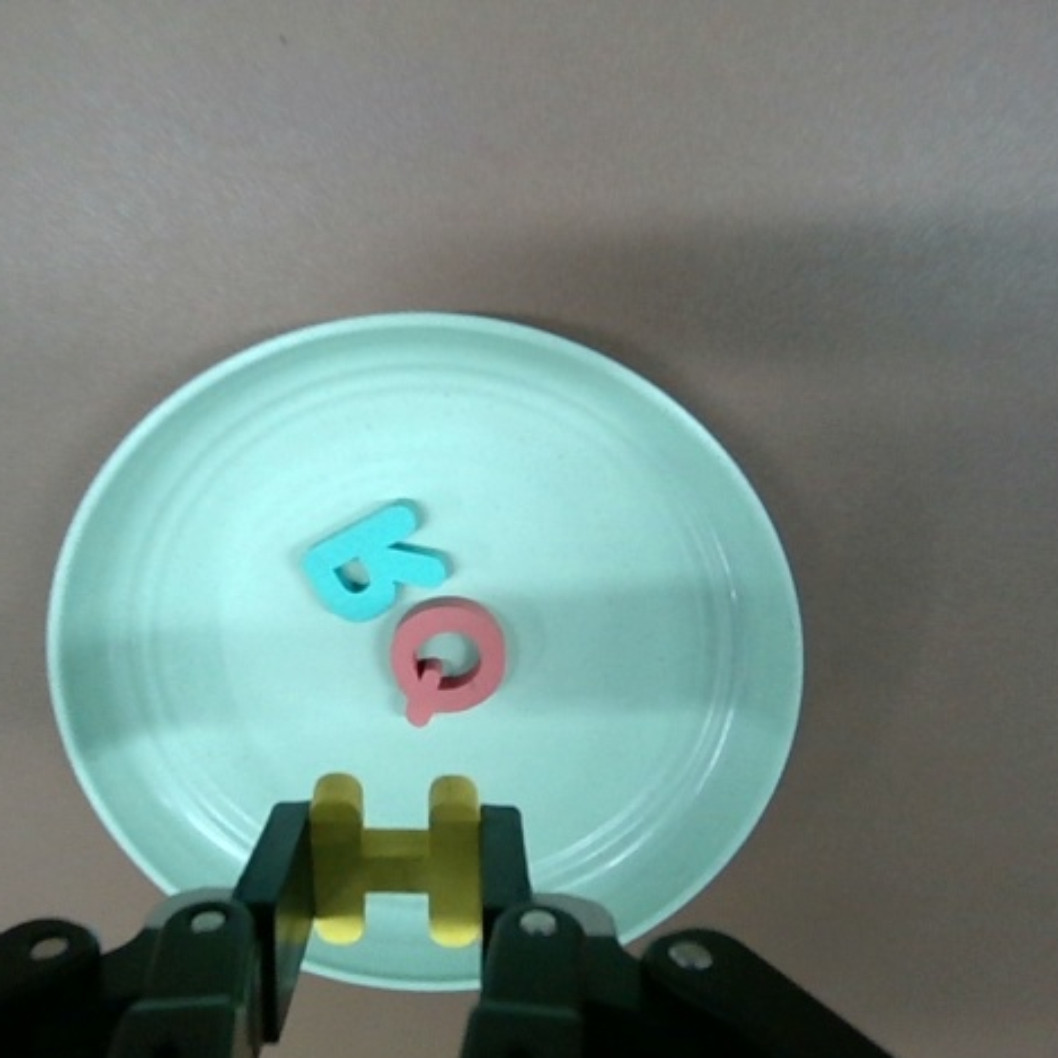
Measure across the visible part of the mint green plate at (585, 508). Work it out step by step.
Real span ≈ 19.2 cm
Edge pixels: (56, 576), (801, 653)
Span in the image = √((801 - 56)² + (653 - 576)²) = 749 px
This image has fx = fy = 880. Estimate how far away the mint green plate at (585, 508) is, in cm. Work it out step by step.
Distance from the camera = focal length × real span / span in the image = 880 × 19.2 / 749 = 22.6 cm
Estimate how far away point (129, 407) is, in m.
0.235
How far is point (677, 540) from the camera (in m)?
0.235
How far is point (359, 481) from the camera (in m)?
0.236
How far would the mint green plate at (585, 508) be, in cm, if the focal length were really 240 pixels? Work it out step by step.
Distance from the camera = focal length × real span / span in the image = 240 × 19.2 / 749 = 6.2 cm
